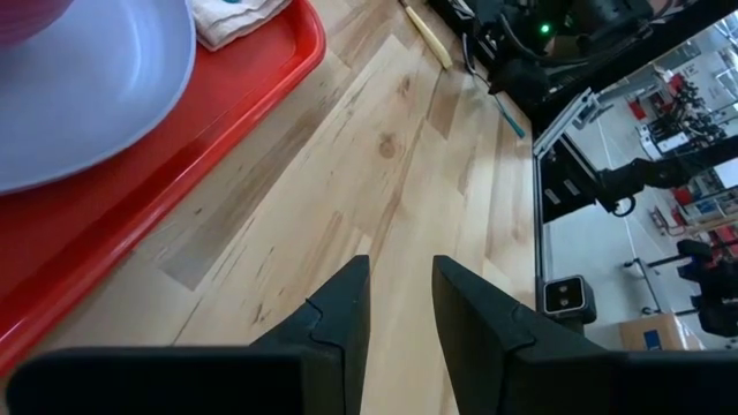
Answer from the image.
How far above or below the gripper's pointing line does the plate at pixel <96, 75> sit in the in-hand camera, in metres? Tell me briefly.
0.056 m up.

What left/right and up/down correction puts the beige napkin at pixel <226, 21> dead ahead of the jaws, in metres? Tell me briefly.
0.120 m left and 0.094 m up in the gripper's frame.

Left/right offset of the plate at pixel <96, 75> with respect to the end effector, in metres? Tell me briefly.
Should be 0.164 m left.

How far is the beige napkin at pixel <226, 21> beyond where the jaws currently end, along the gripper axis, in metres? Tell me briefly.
0.213 m.

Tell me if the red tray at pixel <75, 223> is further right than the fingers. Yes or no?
No

